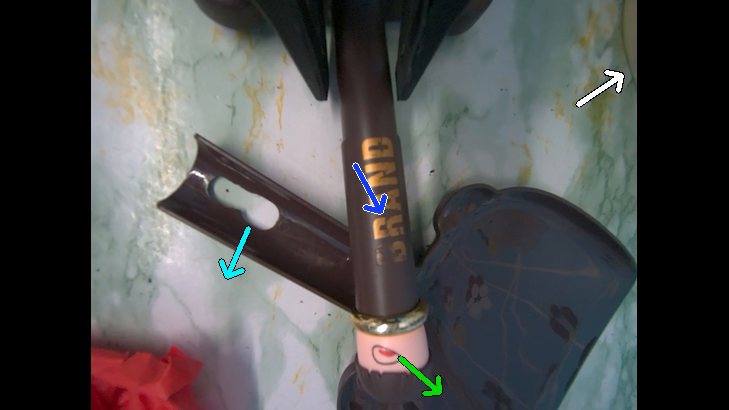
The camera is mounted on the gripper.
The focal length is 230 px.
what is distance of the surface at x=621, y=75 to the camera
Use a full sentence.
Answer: The depth at the surface at x=621, y=75 is 13.6 cm.
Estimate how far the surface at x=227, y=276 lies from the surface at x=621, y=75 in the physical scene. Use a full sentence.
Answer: From the surface at x=621, y=75 to the surface at x=227, y=276 it is 23.4 cm.
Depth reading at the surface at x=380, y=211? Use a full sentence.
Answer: The distance from the camera to the surface at x=380, y=211 comes out to 7.7 cm.
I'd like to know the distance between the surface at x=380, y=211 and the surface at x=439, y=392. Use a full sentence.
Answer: The Euclidean distance from the surface at x=380, y=211 to the surface at x=439, y=392 measures 10.9 cm.
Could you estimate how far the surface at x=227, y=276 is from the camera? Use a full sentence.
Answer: The depth of the surface at x=227, y=276 is 10.2 cm.
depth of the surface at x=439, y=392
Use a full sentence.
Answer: The range from the camera to the surface at x=439, y=392 is 11.9 cm.
